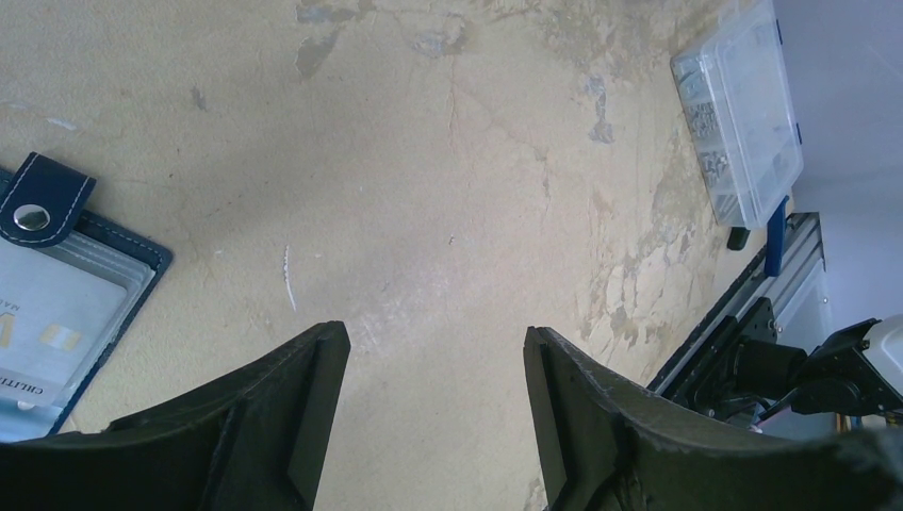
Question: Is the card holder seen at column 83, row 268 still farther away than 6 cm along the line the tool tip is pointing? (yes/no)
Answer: No.

